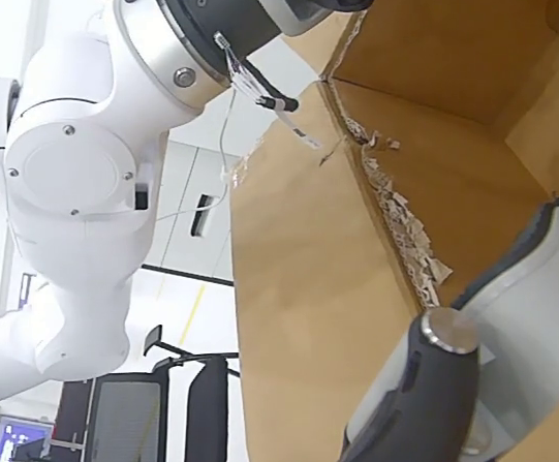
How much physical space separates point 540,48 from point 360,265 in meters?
0.26

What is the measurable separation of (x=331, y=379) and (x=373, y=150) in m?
0.14

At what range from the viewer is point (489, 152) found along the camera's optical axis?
411 mm

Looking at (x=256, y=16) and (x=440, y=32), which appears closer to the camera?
(x=256, y=16)

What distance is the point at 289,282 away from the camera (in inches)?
12.90

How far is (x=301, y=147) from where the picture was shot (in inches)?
14.80

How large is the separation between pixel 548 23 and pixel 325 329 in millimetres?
292

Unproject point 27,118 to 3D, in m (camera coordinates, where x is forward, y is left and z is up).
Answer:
(0.243, 0.132, 0.053)

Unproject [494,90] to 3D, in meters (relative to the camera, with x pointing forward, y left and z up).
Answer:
(0.427, -0.169, 0.107)

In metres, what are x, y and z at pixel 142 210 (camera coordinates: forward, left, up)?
(0.311, 0.086, 0.006)

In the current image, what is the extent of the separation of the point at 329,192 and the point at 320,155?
36 millimetres

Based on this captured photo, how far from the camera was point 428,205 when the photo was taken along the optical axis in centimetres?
32.0

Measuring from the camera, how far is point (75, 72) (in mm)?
255

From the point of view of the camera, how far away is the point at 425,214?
1.023 ft

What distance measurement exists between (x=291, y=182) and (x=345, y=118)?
5.8 cm

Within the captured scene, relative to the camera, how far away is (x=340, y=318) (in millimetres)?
283

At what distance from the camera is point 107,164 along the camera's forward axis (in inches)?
10.35

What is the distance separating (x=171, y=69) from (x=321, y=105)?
0.531ft

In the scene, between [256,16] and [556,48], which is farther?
[556,48]

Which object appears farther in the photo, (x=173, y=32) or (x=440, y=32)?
(x=440, y=32)

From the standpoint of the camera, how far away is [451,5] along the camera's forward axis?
14.72 inches
